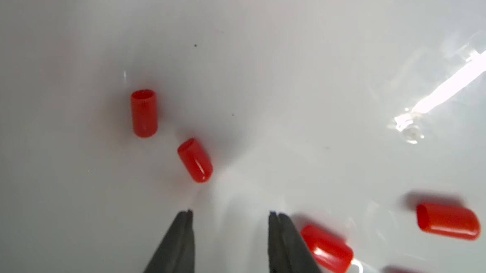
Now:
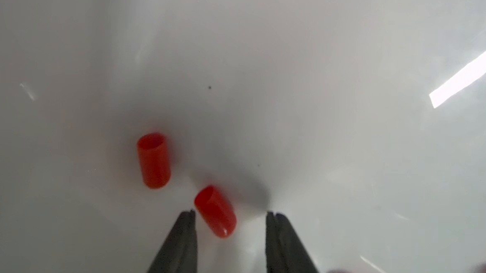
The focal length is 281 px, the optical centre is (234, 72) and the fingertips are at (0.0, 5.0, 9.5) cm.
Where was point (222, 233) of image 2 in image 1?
[200, 178]
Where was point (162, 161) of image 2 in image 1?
[150, 110]
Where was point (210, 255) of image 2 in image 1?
[189, 201]
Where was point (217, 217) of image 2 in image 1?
[196, 164]
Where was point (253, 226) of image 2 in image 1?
[226, 176]
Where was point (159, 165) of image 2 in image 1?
[148, 114]
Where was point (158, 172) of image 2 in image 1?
[147, 120]
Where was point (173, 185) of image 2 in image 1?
[159, 135]
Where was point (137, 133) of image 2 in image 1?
[129, 89]
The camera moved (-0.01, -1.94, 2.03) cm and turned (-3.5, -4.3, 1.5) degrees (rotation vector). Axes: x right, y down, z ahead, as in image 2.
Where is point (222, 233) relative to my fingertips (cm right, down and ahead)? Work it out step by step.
Same point in image 1: (200, 178)
Lens distortion: small
Corrected for the turn = (200, 178) rotated by (3.5, 4.3, -1.5) degrees = (224, 159)
Disparity in y = 159 - 233 = -74 px
Pixels from centre = 159 - 72 = 87 px
Depth = (focal length · move down - pixels from centre · move ahead) / disparity = (281 · (-1.94) - 87 · 2.03) / (-74) = (-545.14 - 176.61) / (-74) = -721.75 / (-74) = 9.8 cm
Right of the camera ≈ -0.4 cm
Down from the camera ≈ 5.2 cm
Offset = (right, down, depth) - fingertips = (-0.4, 5.2, 9.8) - (0.0, 5.0, 9.5) = (-0.4, 0.2, 0.3) cm
Is that point where the fingertips would close? yes
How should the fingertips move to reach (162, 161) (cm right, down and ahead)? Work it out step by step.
Same point in image 1: (150, 110)
Lens distortion: small
Corrected for the turn = (150, 110) rotated by (3.5, 4.3, -1.5) degrees = (174, 94)
Disparity in y = 94 - 161 = -67 px
Pixels from centre = 94 - 72 = 22 px
Depth = (focal length · move down - pixels from centre · move ahead) / disparity = (281 · (-1.94) - 22 · 2.03) / (-67) = (-545.14 - 44.66) / (-67) = -589.8 / (-67) = 8.8 cm
Right of the camera ≈ -2.3 cm
Down from the camera ≈ 2.6 cm
Offset = (right, down, depth) - fingertips = (-2.3, 2.6, 8.8) - (0.0, 5.0, 9.5) = (-2.3, -2.4, -0.7) cm
Is that point where the fingertips would close? no
